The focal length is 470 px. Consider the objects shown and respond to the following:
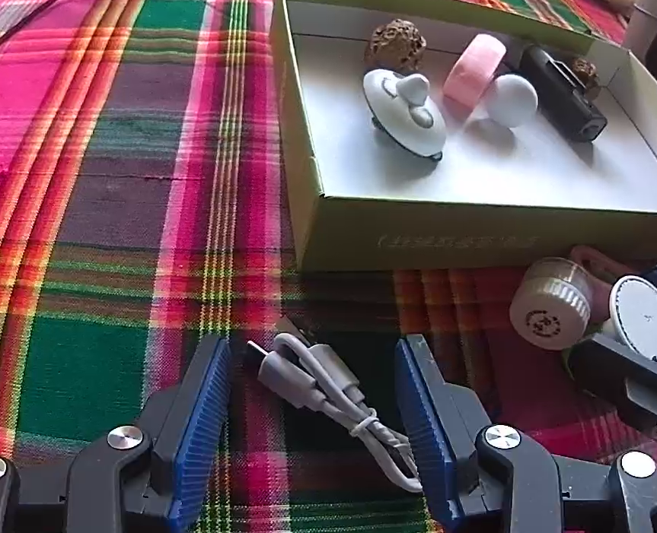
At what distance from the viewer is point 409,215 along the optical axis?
0.128m

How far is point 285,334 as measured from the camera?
123 millimetres

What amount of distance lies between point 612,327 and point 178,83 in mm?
194

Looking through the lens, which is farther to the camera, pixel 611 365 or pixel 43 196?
pixel 43 196

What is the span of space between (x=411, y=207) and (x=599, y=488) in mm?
85

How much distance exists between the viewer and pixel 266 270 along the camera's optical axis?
14.6 cm

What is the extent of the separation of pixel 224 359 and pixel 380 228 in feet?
0.182

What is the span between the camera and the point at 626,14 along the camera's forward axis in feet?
1.347

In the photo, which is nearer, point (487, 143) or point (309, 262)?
point (309, 262)

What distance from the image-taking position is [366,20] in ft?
0.719

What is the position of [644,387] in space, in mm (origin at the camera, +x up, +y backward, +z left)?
(-36, -109, -90)

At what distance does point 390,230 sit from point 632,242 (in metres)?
0.111

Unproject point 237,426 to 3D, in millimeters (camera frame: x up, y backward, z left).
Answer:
(-43, -120, 24)

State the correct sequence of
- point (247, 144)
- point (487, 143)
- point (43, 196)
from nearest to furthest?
point (43, 196) → point (247, 144) → point (487, 143)

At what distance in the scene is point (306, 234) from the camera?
132 millimetres

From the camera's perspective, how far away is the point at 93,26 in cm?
20.0

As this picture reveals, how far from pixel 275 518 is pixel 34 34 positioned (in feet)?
0.814

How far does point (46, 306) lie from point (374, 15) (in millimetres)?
203

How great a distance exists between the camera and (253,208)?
158 mm

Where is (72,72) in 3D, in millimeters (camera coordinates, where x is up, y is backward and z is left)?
(88, -180, 118)

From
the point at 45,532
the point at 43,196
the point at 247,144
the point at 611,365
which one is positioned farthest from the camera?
the point at 247,144

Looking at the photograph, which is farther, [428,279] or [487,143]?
[487,143]

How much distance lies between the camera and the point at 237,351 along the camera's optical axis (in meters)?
0.131
